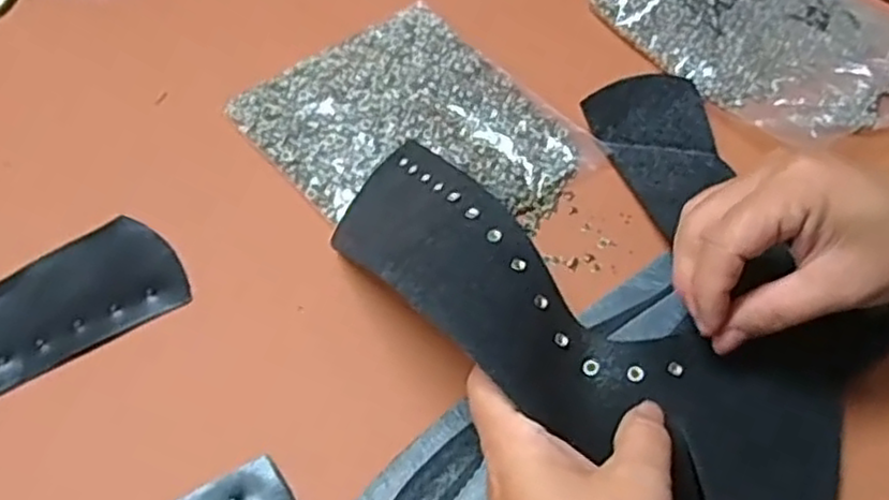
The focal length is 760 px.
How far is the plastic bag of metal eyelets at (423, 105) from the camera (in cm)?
44.7
